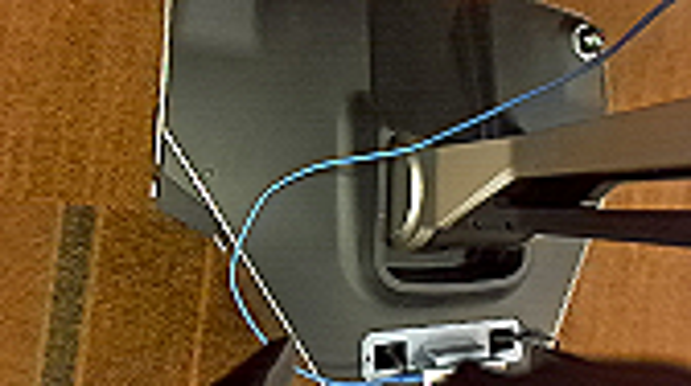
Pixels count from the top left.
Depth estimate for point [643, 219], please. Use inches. 8 inches.
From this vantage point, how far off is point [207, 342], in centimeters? 66 centimeters.
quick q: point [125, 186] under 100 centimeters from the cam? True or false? True.
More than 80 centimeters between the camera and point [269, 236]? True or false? False.
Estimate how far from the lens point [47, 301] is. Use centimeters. 59 centimeters.
